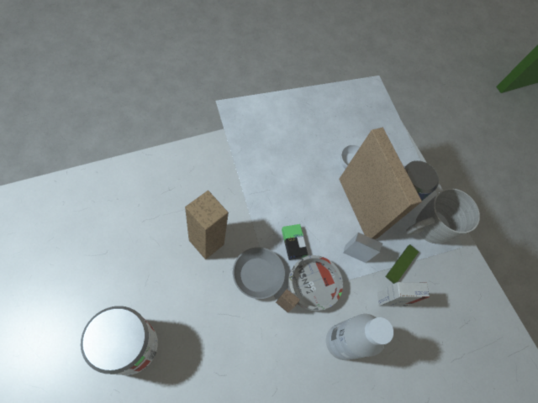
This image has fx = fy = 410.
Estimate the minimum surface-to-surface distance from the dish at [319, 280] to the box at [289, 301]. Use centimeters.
0.4 cm

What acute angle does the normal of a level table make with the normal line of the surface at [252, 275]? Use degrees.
0°

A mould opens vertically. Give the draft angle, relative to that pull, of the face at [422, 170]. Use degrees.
90°

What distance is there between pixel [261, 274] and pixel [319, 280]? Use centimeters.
9.1 cm

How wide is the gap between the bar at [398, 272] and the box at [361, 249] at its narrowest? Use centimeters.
3.8 cm

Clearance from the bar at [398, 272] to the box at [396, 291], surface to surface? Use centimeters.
1.3 cm

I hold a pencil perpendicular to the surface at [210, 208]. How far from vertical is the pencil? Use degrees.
0°

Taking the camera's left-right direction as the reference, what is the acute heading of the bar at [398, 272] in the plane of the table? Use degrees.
49°

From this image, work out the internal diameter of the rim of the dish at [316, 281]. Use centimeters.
7.4 cm

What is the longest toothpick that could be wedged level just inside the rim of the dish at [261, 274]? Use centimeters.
7.4 cm

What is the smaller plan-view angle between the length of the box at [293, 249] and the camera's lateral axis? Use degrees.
78°

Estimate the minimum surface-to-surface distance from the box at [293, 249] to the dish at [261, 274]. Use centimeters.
1.7 cm

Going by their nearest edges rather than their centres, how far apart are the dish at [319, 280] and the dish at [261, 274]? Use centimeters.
0.7 cm

